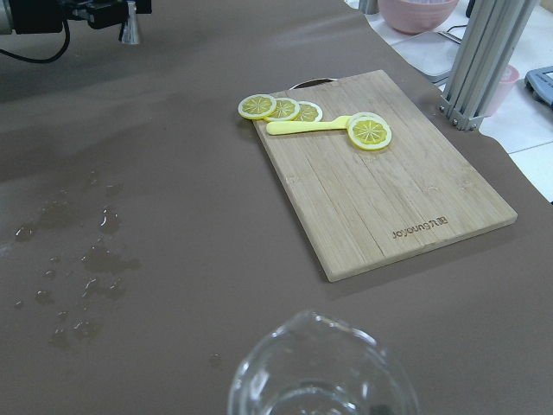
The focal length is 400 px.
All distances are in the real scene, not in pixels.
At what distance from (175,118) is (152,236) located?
0.224 m

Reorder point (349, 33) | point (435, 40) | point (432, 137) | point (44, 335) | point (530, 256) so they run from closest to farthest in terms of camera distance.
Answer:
point (44, 335), point (530, 256), point (432, 137), point (349, 33), point (435, 40)

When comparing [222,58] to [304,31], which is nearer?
[222,58]

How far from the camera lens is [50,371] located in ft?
1.227

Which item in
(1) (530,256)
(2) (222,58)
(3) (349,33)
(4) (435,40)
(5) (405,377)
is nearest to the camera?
(5) (405,377)

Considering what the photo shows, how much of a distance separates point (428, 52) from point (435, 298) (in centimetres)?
63.3

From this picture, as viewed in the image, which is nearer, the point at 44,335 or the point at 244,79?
the point at 44,335

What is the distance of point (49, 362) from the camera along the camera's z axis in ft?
1.243

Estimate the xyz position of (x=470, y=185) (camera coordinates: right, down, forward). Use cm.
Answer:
(23.9, -2.6, 49.4)

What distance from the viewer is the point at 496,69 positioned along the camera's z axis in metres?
0.512

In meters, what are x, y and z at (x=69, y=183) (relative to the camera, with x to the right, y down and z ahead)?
(-0.276, -0.030, 0.529)

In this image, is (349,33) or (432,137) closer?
(432,137)

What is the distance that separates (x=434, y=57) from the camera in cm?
84.1

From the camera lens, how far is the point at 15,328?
1.314 ft

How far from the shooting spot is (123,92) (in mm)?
661

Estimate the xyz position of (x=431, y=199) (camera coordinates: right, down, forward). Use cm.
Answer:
(18.5, -0.8, 48.1)

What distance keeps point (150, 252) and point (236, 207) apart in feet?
0.377

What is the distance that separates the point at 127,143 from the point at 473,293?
48.9 cm

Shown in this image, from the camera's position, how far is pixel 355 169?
20.26 inches

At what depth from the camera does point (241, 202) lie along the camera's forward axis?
505 millimetres

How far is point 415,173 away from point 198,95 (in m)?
0.365

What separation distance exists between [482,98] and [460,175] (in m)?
0.125

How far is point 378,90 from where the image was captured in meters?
0.625
